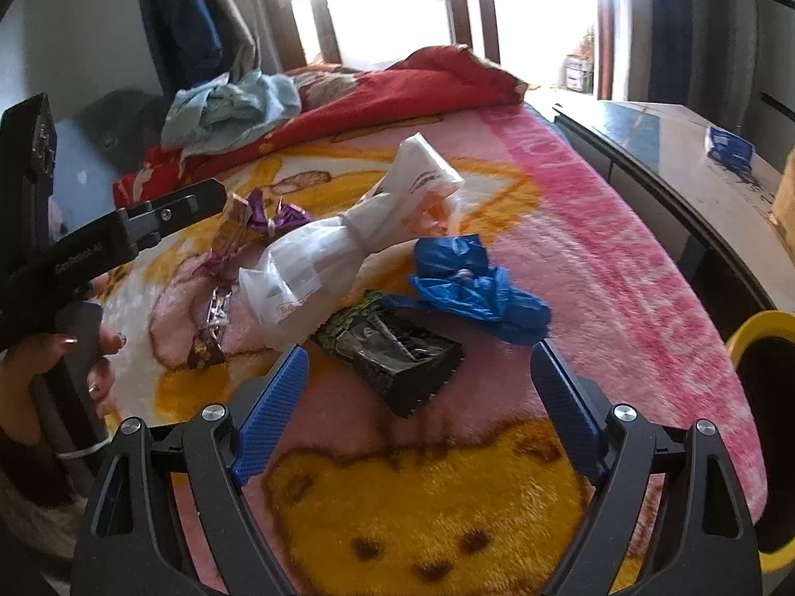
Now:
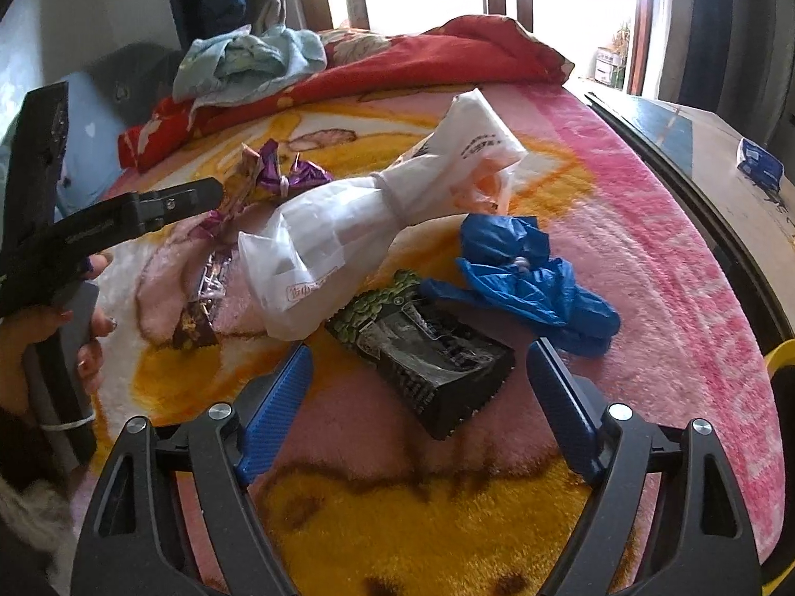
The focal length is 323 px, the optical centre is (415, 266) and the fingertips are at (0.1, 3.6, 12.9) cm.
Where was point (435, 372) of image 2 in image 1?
[394, 364]
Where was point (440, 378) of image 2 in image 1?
[397, 368]
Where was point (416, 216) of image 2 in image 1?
[376, 245]
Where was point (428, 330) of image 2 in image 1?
[389, 333]
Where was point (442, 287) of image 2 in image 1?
[400, 299]
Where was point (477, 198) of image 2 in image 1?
[426, 225]
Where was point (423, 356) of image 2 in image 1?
[385, 352]
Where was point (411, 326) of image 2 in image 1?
[375, 331]
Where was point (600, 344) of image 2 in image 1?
[536, 334]
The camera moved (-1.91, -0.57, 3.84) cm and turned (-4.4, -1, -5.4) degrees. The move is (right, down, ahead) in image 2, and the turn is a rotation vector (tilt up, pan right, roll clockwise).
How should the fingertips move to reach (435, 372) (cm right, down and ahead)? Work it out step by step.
Same point in image 1: (394, 364)
Lens distortion: small
Corrected for the turn = (394, 364) rotated by (4.4, 1, 5.4) degrees = (392, 335)
Shift in x = 392 − 435 = -43 px
Pixels from centre = 392 − 415 = -23 px
Depth = (focal length × move right − pixels from centre × move ahead) / shift = (323 × (-1.91) − (-23) × 3.84) / (-43) = (-616.93 − (-88.32)) / (-43) = -528.61 / (-43) = 12.3 cm
Right of the camera ≈ 0.8 cm
Down from the camera ≈ 4.2 cm
From the fingertips = (right, down, depth) − fingertips = (0.8, 4.2, 12.3) − (0.1, 3.6, 12.9) = (0.7, 0.6, -0.6) cm
Between the fingers? yes
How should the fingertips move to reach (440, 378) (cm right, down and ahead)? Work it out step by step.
Same point in image 1: (397, 368)
Lens distortion: small
Corrected for the turn = (397, 368) rotated by (4.4, 1, 5.4) degrees = (395, 339)
Shift in x = 395 − 440 = -45 px
Pixels from centre = 395 − 415 = -20 px
Depth = (focal length × move right − pixels from centre × move ahead) / shift = (323 × (-1.91) − (-20) × 3.84) / (-45) = (-616.93 − (-76.8)) / (-45) = -540.13 / (-45) = 12.0 cm
Right of the camera ≈ 1.0 cm
Down from the camera ≈ 4.4 cm
From the fingertips = (right, down, depth) − fingertips = (1.0, 4.4, 12.0) − (0.1, 3.6, 12.9) = (0.9, 0.8, -0.9) cm
Between the fingers? yes
